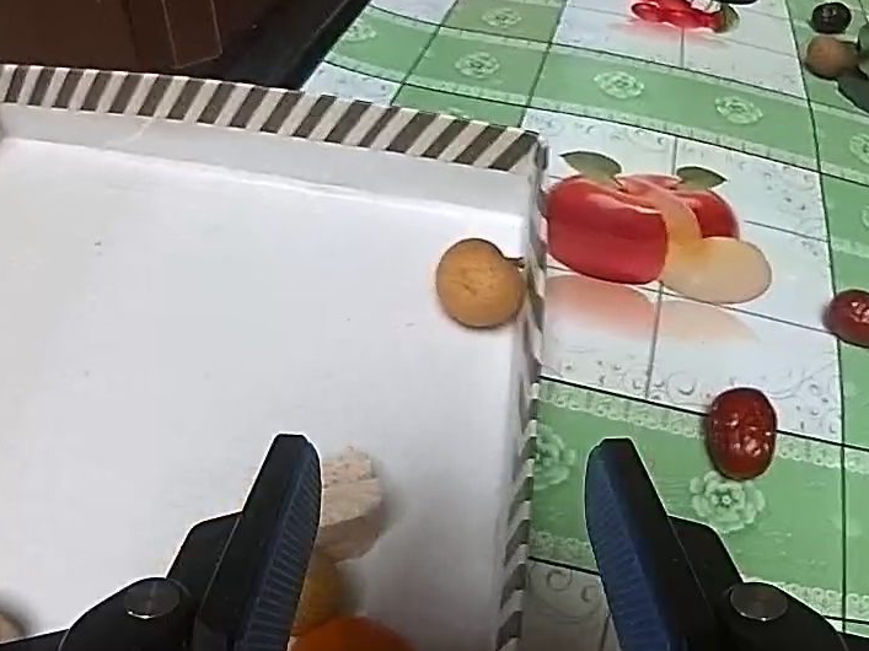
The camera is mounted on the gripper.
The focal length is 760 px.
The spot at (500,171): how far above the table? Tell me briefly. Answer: Its height is 1.8cm.
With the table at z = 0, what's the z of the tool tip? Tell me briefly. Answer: The drop is 6.7cm.
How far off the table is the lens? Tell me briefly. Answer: The camera is at 18.7cm.
